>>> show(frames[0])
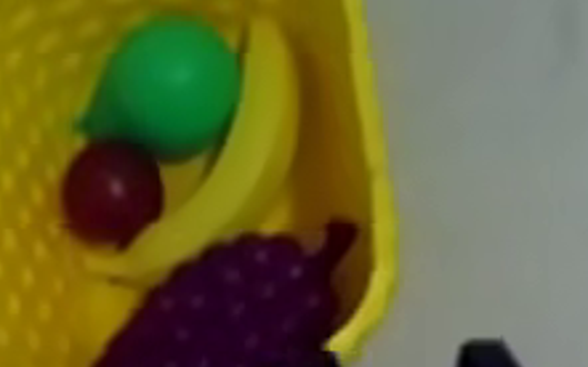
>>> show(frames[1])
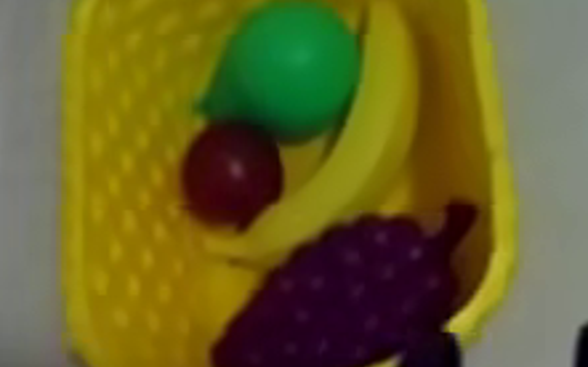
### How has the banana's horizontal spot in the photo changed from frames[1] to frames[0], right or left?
left

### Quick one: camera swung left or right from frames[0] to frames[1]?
left

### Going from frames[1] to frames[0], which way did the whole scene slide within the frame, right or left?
left

